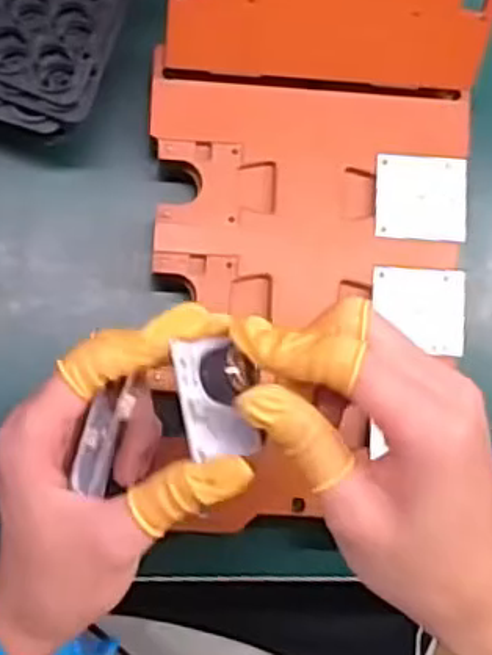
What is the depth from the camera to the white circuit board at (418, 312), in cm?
46.3
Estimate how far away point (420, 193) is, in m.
0.47
